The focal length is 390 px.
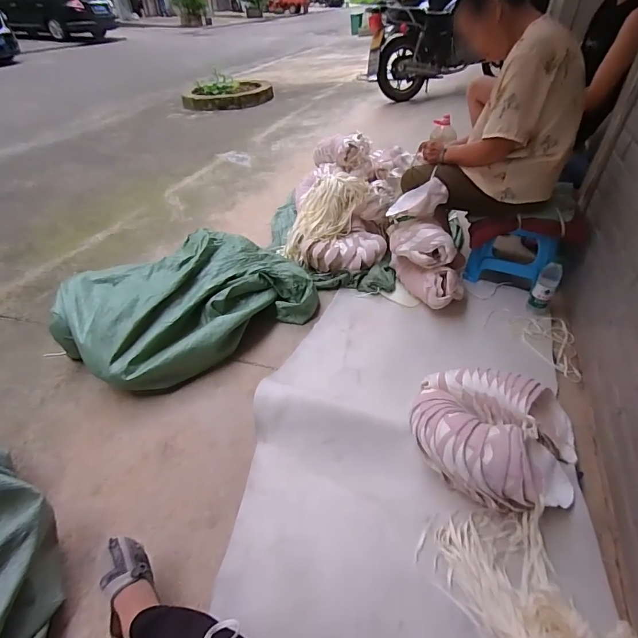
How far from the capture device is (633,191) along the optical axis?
3.702 ft

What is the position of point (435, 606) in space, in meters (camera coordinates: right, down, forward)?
(0.225, 0.556, 0.760)

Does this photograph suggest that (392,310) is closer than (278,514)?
No

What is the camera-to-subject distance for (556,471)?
3.042 feet

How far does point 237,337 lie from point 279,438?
1.355ft

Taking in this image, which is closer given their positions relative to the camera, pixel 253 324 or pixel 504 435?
pixel 504 435

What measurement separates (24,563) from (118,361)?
1.729 feet

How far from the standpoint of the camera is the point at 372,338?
138.4 centimetres

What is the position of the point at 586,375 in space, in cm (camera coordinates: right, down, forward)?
(80.6, 17.1, 118.5)

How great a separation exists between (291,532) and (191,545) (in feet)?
0.732

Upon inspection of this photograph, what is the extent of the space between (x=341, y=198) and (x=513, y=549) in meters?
1.290

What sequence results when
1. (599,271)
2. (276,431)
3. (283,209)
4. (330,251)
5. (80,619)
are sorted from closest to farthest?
(80,619) → (276,431) → (599,271) → (330,251) → (283,209)

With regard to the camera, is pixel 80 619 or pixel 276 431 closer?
pixel 80 619

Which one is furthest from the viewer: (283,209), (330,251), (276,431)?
(283,209)

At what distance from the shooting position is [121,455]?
106.0 cm

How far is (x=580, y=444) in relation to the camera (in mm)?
1059

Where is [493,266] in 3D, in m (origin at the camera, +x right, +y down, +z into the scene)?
(0.688, -0.207, 1.550)

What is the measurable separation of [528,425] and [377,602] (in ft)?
1.648

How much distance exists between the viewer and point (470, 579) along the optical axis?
0.781 meters

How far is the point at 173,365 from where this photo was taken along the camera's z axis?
1.186m

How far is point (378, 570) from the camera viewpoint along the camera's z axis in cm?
82.9

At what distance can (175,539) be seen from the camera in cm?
88.8

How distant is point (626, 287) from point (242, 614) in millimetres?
1206
